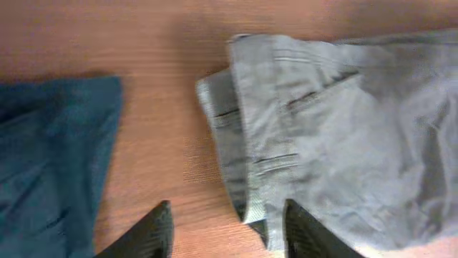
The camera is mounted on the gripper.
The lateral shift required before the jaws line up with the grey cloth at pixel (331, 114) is thirteen centimetres to the right.
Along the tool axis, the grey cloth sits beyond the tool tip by twenty centimetres.
